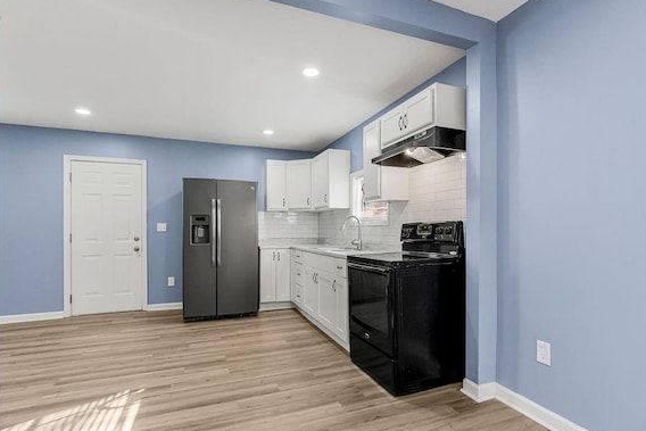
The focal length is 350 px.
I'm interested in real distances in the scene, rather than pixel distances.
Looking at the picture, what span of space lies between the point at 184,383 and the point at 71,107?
324 centimetres

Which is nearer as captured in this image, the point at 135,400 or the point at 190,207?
the point at 135,400

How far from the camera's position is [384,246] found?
4039mm

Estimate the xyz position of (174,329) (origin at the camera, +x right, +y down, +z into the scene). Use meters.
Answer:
(-1.75, 1.34, 4.30)

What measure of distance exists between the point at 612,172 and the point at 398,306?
1.47 meters

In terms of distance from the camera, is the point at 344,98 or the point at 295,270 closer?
the point at 344,98

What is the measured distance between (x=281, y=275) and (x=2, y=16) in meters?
3.88

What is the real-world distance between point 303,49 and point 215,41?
635 millimetres

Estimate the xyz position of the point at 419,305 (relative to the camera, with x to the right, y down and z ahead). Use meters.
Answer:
(0.69, 0.64, 2.53)

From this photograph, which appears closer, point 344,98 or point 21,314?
point 344,98

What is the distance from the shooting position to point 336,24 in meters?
2.34

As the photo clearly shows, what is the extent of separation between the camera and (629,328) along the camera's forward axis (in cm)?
163

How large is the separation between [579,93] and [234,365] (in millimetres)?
3171

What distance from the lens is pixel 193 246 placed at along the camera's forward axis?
4.71 metres

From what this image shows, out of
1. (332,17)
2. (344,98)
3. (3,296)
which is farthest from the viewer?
(3,296)

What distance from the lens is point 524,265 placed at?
7.20ft

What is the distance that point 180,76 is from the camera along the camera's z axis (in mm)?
3165

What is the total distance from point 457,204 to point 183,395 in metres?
2.53

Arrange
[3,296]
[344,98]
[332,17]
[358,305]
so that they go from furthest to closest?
[3,296] → [344,98] → [358,305] → [332,17]

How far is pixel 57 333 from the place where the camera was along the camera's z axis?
4168 millimetres

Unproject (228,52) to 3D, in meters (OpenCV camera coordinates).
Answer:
(-0.72, -1.25, 2.72)

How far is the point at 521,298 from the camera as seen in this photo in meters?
2.22

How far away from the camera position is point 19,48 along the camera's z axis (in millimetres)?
2667
